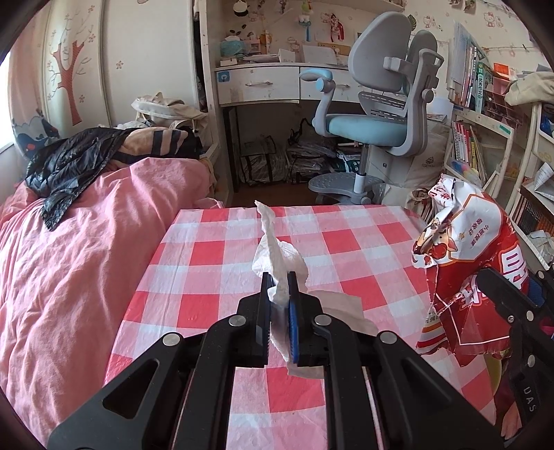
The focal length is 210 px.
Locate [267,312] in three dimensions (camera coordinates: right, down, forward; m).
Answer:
(-0.004, 0.037, 0.085)

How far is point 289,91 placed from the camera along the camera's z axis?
0.91m

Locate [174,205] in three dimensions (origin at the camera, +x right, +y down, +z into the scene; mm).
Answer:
(-229, -45, 445)

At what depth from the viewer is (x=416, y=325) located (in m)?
0.21

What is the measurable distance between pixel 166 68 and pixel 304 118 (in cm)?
103.2

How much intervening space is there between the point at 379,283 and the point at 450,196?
0.23 m

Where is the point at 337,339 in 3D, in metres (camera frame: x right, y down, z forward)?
(0.022, 0.041, 0.067)

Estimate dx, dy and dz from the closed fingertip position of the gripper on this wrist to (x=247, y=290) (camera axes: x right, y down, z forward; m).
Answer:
(-0.039, 0.055, 0.153)

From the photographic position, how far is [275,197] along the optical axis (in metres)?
1.33

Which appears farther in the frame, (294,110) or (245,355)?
(294,110)

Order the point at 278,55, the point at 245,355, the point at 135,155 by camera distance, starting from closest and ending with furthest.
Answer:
the point at 245,355 → the point at 135,155 → the point at 278,55

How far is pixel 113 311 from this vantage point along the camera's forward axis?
22.7cm

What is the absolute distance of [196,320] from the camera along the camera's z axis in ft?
0.80

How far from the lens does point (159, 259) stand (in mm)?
324

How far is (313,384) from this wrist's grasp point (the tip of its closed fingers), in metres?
0.15

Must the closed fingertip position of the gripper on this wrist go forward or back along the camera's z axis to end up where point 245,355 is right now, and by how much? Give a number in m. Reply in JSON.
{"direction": "back", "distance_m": 0.065}

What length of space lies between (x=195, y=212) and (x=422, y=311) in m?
0.45

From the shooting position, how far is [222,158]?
3.692 ft

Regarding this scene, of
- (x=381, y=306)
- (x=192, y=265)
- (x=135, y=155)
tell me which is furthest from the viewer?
(x=135, y=155)

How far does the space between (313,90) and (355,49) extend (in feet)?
1.60

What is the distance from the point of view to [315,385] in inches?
6.94

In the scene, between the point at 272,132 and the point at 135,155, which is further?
the point at 272,132

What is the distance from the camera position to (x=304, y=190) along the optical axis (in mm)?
1378

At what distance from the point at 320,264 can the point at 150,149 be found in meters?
0.61

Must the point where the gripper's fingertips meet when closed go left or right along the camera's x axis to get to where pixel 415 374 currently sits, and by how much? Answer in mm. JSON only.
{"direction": "right", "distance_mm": 46}

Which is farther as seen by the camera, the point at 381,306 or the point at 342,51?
the point at 342,51

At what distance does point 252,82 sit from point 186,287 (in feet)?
3.23
